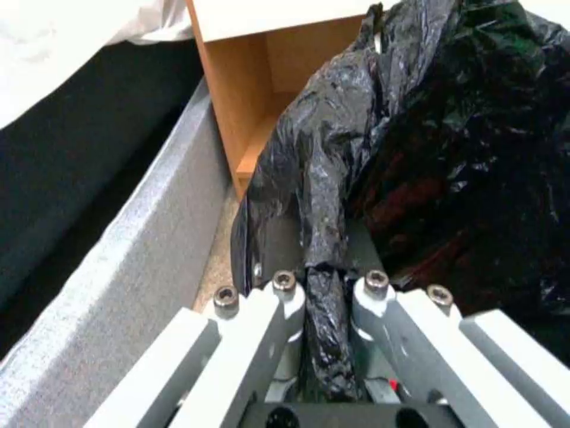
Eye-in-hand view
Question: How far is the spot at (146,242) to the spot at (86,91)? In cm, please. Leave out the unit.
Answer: 16.2

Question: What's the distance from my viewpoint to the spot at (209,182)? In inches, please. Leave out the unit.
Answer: 22.7

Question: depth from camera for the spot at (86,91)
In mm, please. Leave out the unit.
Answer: 363

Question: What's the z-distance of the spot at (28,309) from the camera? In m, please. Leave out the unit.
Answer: 0.303

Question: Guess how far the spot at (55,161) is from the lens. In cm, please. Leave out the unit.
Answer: 32.7

